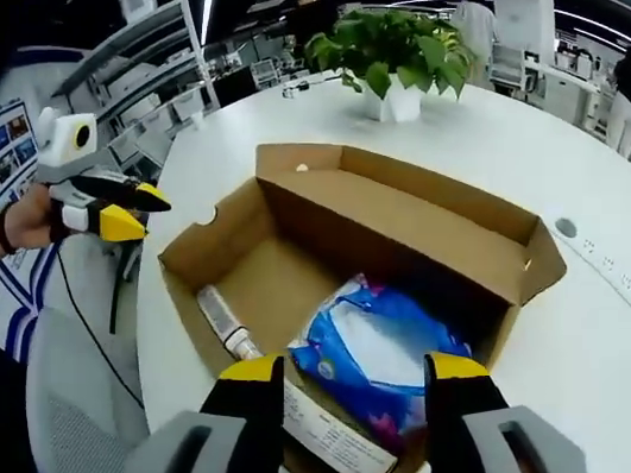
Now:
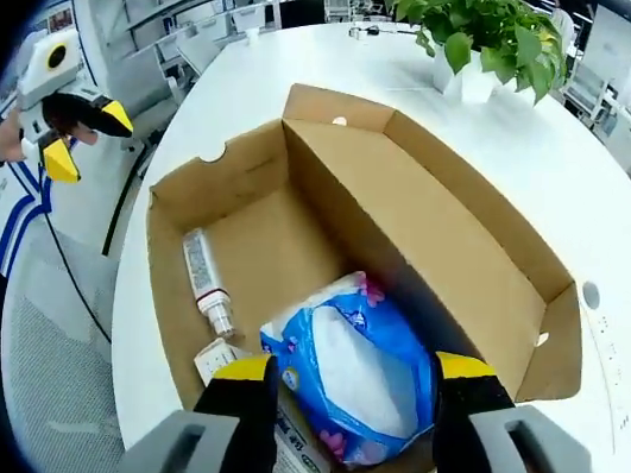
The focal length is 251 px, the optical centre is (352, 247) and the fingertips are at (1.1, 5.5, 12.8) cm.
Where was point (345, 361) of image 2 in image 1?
[369, 340]
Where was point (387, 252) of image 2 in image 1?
[381, 249]
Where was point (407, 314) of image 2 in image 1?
[407, 290]
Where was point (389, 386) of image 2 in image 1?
[414, 347]
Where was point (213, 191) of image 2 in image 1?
[212, 251]
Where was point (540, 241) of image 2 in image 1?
[502, 203]
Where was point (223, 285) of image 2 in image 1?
[243, 323]
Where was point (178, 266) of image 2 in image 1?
[200, 318]
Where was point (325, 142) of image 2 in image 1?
[298, 184]
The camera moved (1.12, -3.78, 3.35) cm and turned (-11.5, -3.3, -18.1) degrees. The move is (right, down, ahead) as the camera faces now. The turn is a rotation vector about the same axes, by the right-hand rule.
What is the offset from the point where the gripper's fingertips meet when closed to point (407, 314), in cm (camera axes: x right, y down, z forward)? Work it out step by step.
Same point in image 1: (407, 290)
Lens distortion: small
Corrected for the turn = (407, 290) rotated by (11.5, 3.3, 18.1) degrees = (413, 257)
Shift in y = 257 − 314 = -57 px
Pixels from centre = 257 − 247 = 10 px
Depth = (focal length × move down − pixels from centre × move ahead) ÷ shift = (251 × (-3.78) − 10 × 3.35) ÷ (-57) = (-948.78 − 33.5) ÷ (-57) = -982.28 ÷ (-57) = 17.2 cm
Right of the camera ≈ 3.9 cm
Down from the camera ≈ 4.8 cm
Offset = (right, down, depth) − fingertips = (3.9, 4.8, 17.2) − (1.1, 5.5, 12.8) = (2.8, -0.7, 4.4) cm
Between the fingers? no
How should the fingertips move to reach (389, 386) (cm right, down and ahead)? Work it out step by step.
Same point in image 1: (414, 347)
Lens distortion: too large to triangulate
Estimated depth ≈ 13.3 cm
Right of the camera ≈ 2.2 cm
Down from the camera ≈ 8.4 cm
Offset = (right, down, depth) − fingertips = (2.2, 8.4, 13.3) − (1.1, 5.5, 12.8) = (1.1, 2.9, 0.5) cm
Between the fingers? no
